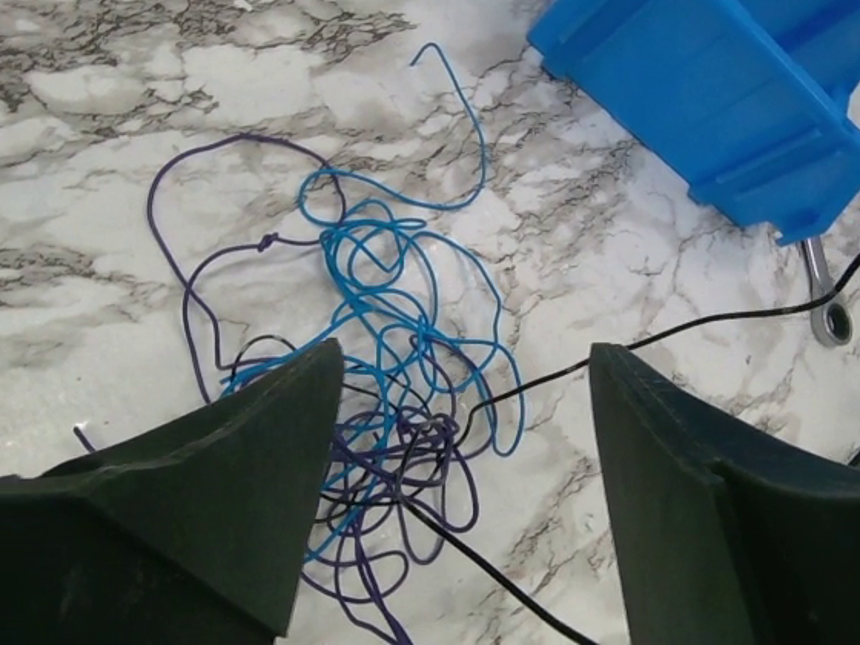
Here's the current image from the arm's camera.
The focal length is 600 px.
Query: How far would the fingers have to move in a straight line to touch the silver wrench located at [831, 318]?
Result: 41.4 cm
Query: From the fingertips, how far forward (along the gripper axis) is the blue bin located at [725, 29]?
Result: 21.7 cm
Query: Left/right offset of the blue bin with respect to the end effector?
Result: 12.5 cm to the right
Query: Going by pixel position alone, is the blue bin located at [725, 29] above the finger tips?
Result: yes
